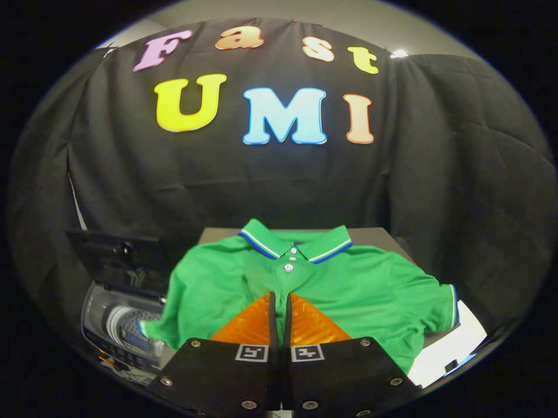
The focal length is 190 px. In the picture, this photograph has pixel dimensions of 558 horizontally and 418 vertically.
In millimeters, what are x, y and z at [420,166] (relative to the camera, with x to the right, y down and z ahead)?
(683, -246, 717)

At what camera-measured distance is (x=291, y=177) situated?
0.84 meters

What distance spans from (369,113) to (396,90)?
309 mm

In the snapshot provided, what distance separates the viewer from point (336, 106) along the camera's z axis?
2.359ft

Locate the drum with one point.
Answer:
(132, 325)

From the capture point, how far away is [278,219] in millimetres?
919

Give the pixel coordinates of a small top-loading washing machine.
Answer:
[100,331]

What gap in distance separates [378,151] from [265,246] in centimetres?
86.4

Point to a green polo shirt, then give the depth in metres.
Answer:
(373, 289), 0.208 metres

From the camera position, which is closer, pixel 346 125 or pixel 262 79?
pixel 262 79

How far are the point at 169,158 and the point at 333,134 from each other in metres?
0.73

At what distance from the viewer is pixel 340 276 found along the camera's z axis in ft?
0.78

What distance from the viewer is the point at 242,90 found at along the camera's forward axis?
65.3 centimetres

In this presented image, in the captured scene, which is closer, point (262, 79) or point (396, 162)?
point (262, 79)

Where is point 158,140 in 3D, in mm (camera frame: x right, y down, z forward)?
(-520, -347, 653)

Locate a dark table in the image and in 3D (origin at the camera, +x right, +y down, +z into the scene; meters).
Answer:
(373,235), at (0.214, 0.067, 0.391)

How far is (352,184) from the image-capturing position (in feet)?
2.93

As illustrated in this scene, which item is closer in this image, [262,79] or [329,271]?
[329,271]

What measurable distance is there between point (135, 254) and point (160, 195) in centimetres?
52.0

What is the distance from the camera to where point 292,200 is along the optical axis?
884mm

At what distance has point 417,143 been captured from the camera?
0.71 m
